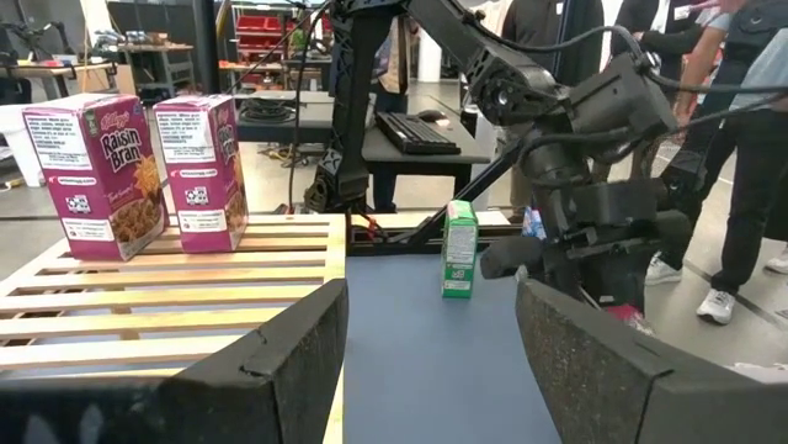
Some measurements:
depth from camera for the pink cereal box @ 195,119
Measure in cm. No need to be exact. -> Estimated at 29 centimetres.
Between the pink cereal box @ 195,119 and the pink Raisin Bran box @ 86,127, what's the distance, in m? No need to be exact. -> roughly 0.07 metres
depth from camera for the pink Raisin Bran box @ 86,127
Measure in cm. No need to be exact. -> About 28 centimetres from the camera.
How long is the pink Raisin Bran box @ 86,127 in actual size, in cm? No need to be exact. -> 13 centimetres.
